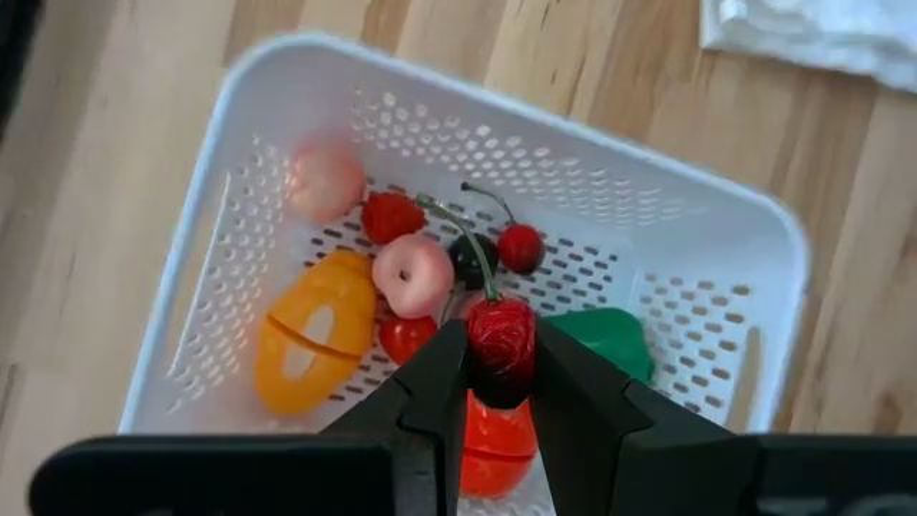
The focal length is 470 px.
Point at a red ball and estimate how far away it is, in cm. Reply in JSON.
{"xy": [520, 245], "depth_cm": 20.7}
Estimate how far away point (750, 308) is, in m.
0.170
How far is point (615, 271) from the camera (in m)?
0.234
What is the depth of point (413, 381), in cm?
7.2
